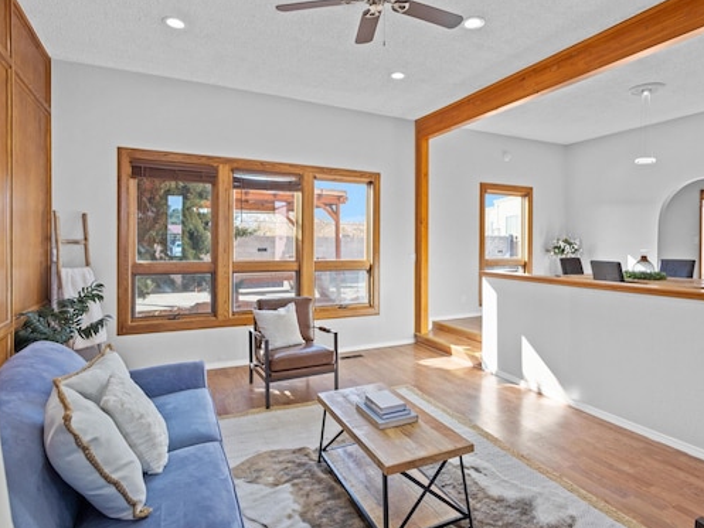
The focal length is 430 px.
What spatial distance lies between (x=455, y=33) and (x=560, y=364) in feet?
9.67

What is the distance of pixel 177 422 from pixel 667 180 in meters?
6.68

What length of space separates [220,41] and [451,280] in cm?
437

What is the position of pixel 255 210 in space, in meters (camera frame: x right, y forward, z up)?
(-1.11, 5.16, 0.64)

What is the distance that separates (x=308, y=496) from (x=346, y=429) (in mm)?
485

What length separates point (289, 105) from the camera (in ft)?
16.7

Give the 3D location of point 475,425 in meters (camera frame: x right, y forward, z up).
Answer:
(0.95, 3.30, -1.23)

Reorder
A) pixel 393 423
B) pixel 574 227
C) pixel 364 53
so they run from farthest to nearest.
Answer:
pixel 574 227, pixel 364 53, pixel 393 423

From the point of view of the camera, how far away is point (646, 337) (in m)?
3.08

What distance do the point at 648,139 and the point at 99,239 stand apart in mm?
7139

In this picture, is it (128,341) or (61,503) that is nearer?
(61,503)

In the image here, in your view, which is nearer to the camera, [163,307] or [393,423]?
[393,423]

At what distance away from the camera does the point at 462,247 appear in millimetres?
6514

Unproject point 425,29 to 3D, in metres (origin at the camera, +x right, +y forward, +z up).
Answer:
(0.58, 3.31, 1.84)

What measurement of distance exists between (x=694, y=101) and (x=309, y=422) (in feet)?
18.3

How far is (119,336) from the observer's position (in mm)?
4541

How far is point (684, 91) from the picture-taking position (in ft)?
14.8

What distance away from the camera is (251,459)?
287 centimetres

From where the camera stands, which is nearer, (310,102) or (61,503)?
(61,503)

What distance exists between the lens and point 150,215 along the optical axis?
15.4 feet

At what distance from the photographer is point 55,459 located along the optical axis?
1498 millimetres

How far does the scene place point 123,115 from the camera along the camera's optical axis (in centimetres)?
443

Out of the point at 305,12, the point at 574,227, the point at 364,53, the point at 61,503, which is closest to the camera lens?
the point at 61,503
